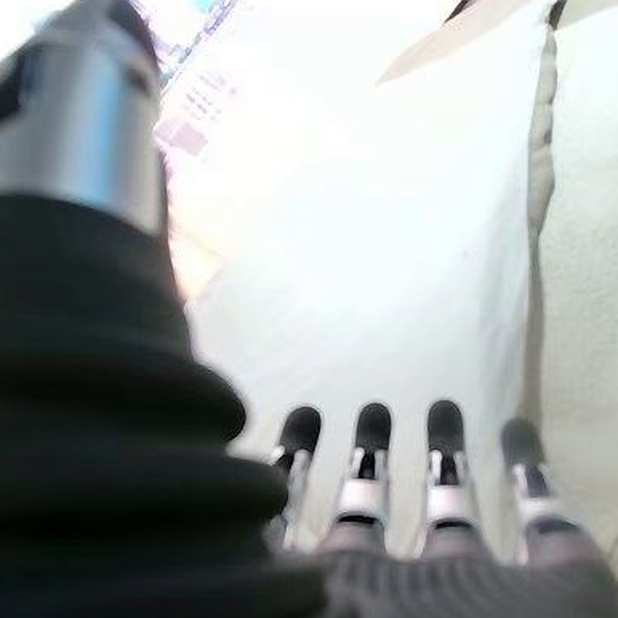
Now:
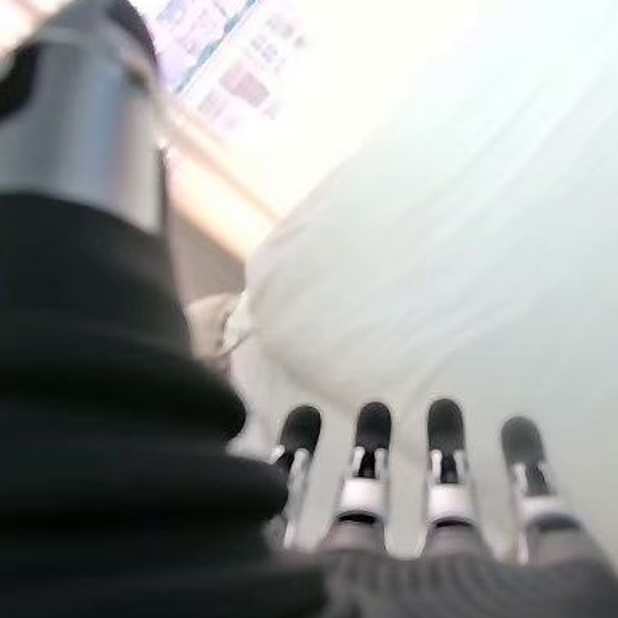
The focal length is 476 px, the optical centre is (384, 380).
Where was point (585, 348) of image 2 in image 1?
[358, 397]
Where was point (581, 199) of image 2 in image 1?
[371, 290]
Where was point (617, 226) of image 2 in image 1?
[383, 313]
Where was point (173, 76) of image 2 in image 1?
hidden
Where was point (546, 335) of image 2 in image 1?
[340, 388]
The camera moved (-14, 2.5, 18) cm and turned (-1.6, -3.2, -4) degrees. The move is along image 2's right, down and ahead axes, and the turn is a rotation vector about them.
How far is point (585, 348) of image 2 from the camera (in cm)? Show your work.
Match in image 1: (358, 397)
Lens distortion: small
Without the rotation = (358, 397) rotated by (1.6, 3.2, 4) degrees = (384, 383)
Parallax in x = 384 - 585 = -201 px
Pixels from centre = 384 - 384 = 0 px
Depth = (focal length × move right - pixels from centre × move ahead) / parallax = (476 × (-14) - 0 × 18) / (-201) = (-6664 - 0) / (-201) = -6664 / (-201) = 33.2 cm
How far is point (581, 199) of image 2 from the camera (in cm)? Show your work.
Match in image 1: (371, 290)
Lens distortion: small
Without the rotation = (371, 290) rotated by (1.6, 3.2, 4) degrees = (404, 276)
Parallax in x = 404 - 581 = -177 px
Pixels from centre = 404 - 384 = 20 px
Depth = (focal length × move right - pixels from centre × move ahead) / parallax = (476 × (-14) - 20 × 18) / (-177) = (-6664 - 360) / (-177) = -7024 / (-177) = 39.7 cm
